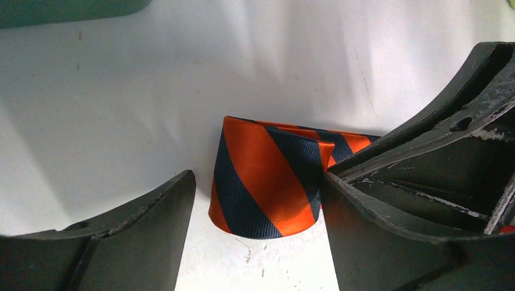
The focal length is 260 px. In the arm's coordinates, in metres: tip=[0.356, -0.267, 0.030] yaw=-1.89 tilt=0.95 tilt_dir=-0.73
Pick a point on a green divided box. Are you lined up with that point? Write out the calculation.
Green divided box: at (22, 12)
Where the gripper would land, going straight down: (255, 177)
Gap right in the image ≈ -0.099 m
Gap up in the image ≈ 0.070 m
Image right, in the arm's axes = (cos(yaw), sin(yaw)) = (cos(-1.89), sin(-1.89)) = (-0.314, -0.949)
Image up, in the arm's axes = (-sin(yaw), cos(yaw)) = (0.949, -0.314)
Move = gap right · image right + gap up · image up = -0.099 · (-0.314, -0.949) + 0.070 · (0.949, -0.314) = (0.098, 0.072) m
Goal = tip + move = (0.356, -0.267) + (0.098, 0.072) = (0.454, -0.195) m
Distance to move = √(0.098² + 0.072²) = 0.122 m
Lined up (within 0.02 m)? 0.122 ≥ 0.02, so no
